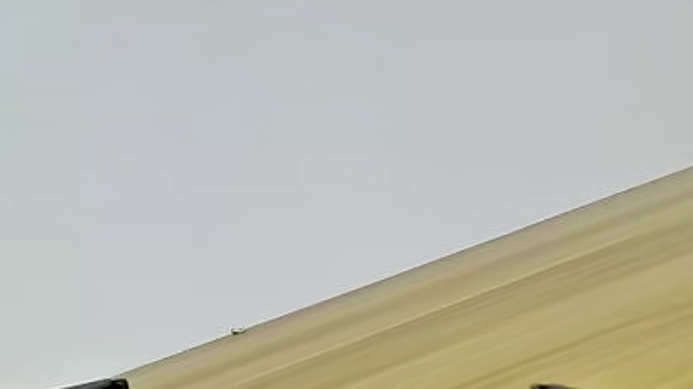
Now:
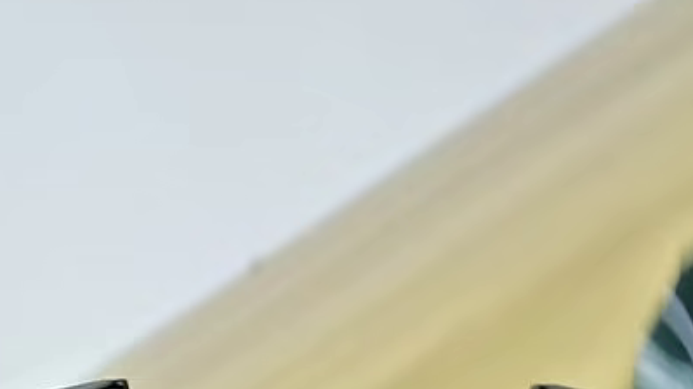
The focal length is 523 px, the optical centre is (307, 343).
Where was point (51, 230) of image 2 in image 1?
[36, 237]
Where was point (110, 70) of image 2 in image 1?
[136, 106]
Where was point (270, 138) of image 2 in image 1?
[271, 203]
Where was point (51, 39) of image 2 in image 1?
[87, 63]
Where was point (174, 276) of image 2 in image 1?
[147, 309]
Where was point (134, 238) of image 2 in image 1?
[118, 264]
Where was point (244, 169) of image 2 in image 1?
[240, 225]
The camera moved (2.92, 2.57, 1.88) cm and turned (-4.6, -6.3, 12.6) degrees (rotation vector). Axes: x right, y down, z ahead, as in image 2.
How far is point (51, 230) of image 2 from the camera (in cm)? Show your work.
In image 1: (36, 237)
Lens distortion: small
Corrected for the turn = (36, 237) rotated by (4.6, 6.3, -12.6) degrees = (81, 253)
Disparity in x = 81 - 51 = 30 px
Pixels from centre = 81 - 307 = -226 px
Depth = (focal length * move right - pixels from centre * move ahead) / disparity = (523 * 2.92 - (-226) * 1.88) / 30 = (1527.16 - (-424.88)) / 30 = 1952.04 / 30 = 65.1 cm
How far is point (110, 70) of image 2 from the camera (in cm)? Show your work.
In image 1: (136, 106)
Lens distortion: small
Corrected for the turn = (136, 106) rotated by (4.6, 6.3, -12.6) degrees = (141, 101)
Disparity in x = 141 - 110 = 31 px
Pixels from centre = 141 - 307 = -166 px
Depth = (focal length * move right - pixels from centre * move ahead) / disparity = (523 * 2.92 - (-166) * 1.88) / 31 = (1527.16 - (-312.08)) / 31 = 1839.24 / 31 = 59.3 cm
